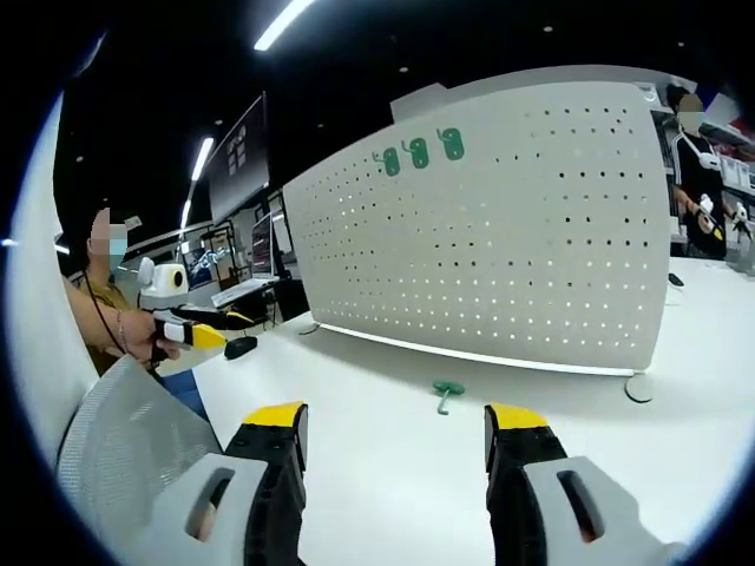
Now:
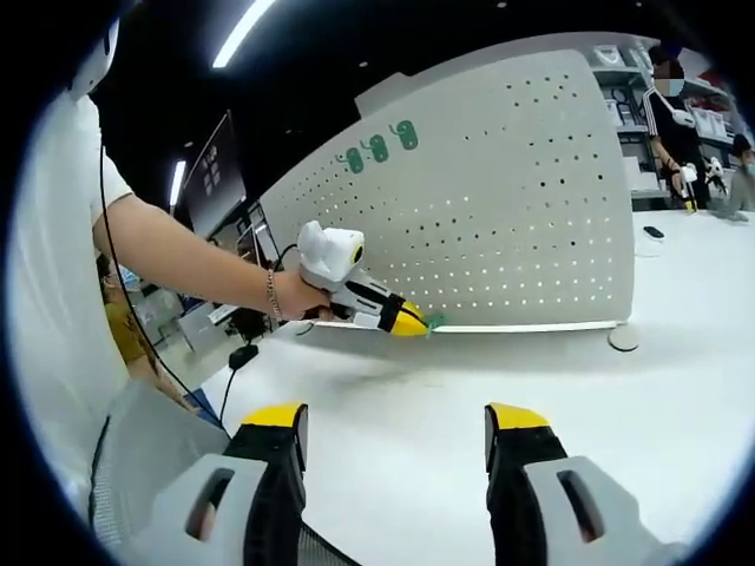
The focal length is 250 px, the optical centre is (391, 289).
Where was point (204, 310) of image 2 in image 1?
[209, 290]
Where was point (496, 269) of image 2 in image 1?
[524, 301]
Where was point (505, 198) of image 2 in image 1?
[546, 228]
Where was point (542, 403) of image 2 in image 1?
hidden
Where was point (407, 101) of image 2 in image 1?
[458, 108]
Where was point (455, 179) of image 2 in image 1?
[497, 200]
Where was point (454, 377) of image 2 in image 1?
[464, 408]
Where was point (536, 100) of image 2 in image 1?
[589, 130]
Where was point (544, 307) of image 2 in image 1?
[565, 347]
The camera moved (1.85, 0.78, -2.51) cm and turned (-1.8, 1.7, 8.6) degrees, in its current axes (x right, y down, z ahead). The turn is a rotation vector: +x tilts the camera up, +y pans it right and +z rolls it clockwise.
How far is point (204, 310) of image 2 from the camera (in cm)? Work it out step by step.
In image 1: (209, 290)
Lens distortion: too large to triangulate
Estimated depth ≈ 330.8 cm
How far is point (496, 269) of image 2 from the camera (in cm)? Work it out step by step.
In image 1: (524, 301)
Lens distortion: too large to triangulate
Estimated depth ≈ 32.4 cm
